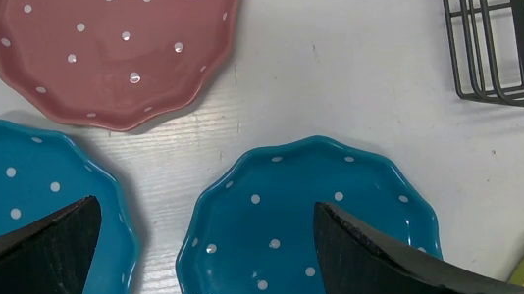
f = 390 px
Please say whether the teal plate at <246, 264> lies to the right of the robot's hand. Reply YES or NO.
YES.
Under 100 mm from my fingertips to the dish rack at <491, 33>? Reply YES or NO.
NO.
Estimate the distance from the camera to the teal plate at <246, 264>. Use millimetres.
294
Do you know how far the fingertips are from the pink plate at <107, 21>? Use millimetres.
208
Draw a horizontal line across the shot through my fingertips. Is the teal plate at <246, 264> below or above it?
Below.
